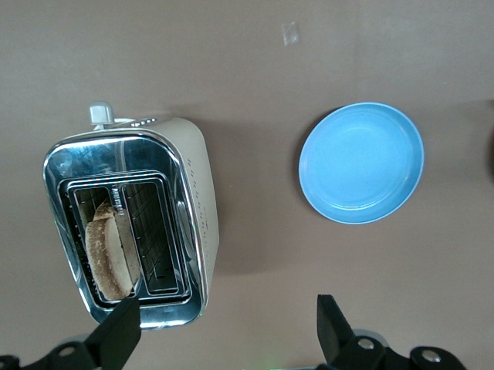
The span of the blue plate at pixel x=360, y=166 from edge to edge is 19.9 centimeters.
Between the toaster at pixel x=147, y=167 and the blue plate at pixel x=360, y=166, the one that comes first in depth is the toaster.
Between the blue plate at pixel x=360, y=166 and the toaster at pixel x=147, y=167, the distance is 33.9 centimeters.
